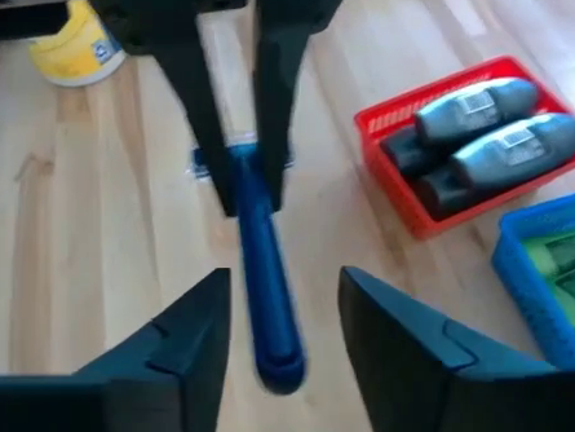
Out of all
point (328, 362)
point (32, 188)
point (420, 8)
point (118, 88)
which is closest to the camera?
point (328, 362)

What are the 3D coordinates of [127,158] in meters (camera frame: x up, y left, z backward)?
(0.055, 0.154, -0.394)

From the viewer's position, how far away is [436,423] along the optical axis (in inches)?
2.52

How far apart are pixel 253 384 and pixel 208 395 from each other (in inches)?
9.54

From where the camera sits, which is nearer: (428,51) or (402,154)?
(402,154)

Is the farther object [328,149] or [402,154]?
[328,149]

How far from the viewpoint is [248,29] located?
477mm

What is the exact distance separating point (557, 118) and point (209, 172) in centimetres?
29.9

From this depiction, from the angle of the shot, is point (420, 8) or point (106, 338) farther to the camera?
point (420, 8)

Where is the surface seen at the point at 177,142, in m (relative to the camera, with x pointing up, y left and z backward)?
(0.071, 0.107, -0.403)

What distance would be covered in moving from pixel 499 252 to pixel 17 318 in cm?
37.7

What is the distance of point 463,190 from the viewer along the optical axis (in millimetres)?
320

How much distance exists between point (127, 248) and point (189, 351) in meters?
0.312

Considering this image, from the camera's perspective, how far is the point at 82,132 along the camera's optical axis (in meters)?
0.410

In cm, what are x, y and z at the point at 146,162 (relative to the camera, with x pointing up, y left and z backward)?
(5.1, 13.4, -39.2)

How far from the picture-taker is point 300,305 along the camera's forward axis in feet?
1.074

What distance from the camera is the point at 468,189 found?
1.019 ft

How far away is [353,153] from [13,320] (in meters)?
0.323

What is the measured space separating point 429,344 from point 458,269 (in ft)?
0.972

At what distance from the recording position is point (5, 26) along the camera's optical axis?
15.0 cm

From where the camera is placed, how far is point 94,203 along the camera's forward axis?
0.371m

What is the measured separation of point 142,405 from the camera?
43 millimetres

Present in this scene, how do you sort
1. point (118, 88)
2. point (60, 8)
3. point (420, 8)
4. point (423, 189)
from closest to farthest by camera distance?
1. point (60, 8)
2. point (423, 189)
3. point (118, 88)
4. point (420, 8)
